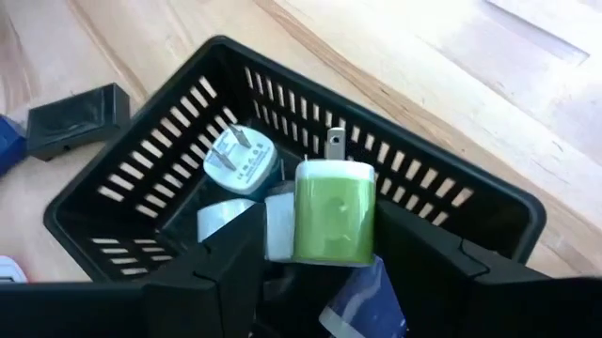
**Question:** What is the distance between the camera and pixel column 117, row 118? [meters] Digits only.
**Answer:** 0.191

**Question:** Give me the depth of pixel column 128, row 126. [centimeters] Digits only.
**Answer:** 13.8

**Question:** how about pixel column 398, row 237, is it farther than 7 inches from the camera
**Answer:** No.

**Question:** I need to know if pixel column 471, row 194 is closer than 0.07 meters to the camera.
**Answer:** No.

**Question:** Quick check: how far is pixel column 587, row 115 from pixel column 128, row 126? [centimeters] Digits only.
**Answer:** 23.4

